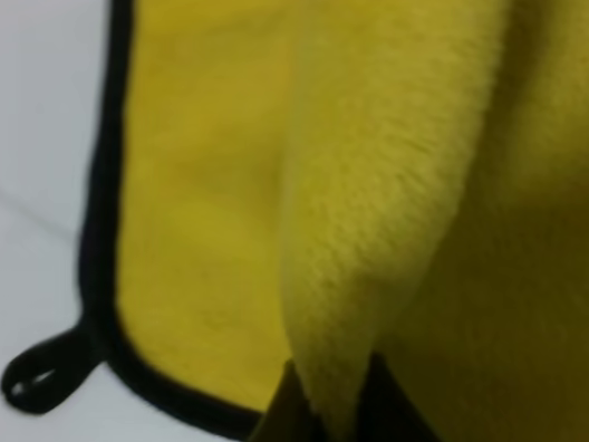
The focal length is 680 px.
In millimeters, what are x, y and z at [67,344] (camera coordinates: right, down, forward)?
(-76, 41, 230)

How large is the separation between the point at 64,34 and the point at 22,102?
0.028 m

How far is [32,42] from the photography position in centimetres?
23.4

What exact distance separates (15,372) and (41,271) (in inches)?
1.46

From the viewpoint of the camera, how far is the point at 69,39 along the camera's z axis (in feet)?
0.746

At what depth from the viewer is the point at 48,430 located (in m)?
0.235

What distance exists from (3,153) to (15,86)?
2.4 centimetres

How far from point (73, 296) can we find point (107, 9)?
94 mm

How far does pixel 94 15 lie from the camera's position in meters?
0.223

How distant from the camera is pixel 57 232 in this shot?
233mm

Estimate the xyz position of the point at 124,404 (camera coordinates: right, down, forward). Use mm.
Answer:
(-55, 60, 222)

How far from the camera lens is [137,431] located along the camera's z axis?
0.220 metres

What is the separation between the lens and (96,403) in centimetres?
22.7

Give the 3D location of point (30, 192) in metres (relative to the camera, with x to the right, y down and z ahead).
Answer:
(-0.091, -0.010, 0.237)

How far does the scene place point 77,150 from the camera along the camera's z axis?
0.228 m

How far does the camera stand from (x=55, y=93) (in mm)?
230
